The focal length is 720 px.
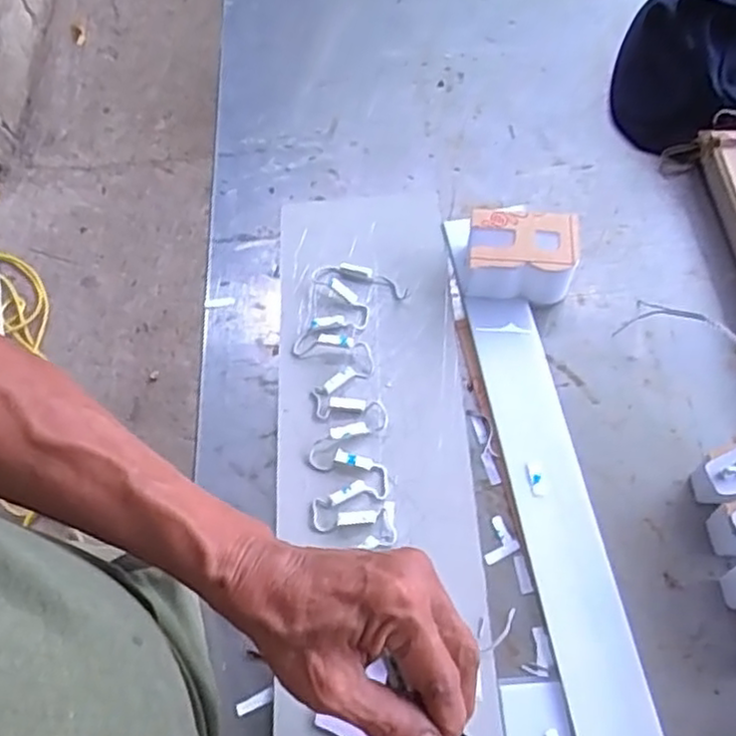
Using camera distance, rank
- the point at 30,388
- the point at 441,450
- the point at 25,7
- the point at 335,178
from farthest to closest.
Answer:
the point at 25,7
the point at 335,178
the point at 441,450
the point at 30,388

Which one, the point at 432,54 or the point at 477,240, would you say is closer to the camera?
the point at 477,240

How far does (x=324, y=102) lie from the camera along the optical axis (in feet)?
2.311

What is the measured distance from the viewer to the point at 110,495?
0.347m

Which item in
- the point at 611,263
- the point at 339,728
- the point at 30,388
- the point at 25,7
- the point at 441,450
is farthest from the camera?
the point at 25,7

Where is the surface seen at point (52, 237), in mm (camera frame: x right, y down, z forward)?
(-695, -286, 1631)

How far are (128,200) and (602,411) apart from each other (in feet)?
4.890

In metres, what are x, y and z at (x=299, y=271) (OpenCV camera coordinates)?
(-0.056, -0.078, 0.595)

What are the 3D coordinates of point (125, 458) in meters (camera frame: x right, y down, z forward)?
(-0.118, 0.045, 0.355)

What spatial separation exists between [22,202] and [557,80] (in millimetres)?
1423

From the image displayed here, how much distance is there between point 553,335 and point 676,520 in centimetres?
16.6

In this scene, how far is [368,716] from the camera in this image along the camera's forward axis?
12.34 inches

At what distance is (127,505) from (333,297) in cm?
28.1

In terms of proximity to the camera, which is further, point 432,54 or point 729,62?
point 432,54

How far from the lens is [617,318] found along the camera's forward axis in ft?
1.820

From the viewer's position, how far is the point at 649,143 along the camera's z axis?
25.08 inches

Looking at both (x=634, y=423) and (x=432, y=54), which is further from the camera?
(x=432, y=54)

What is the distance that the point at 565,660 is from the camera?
43.6 centimetres

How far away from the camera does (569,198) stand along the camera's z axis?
0.616 meters

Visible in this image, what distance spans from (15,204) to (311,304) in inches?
55.07

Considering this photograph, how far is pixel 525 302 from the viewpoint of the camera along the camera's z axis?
566mm

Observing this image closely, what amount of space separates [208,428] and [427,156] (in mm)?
320

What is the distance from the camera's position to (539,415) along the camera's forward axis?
50.9cm
